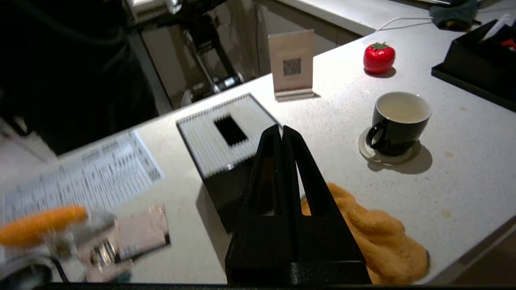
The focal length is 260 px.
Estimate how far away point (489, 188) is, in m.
0.43
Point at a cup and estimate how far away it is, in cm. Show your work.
Pixel: (402, 113)
Endpoints: (390, 155), (407, 93)
Apparent span = sqrt((407 - 390)**2 + (155 - 93)**2) = 64 px
Actual span ~ 11.8 cm
Depth = focal length * actual span / apparent span = 260 * 11.8 / 64 = 47.9 cm
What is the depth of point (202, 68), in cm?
138.4
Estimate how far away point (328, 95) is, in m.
0.65
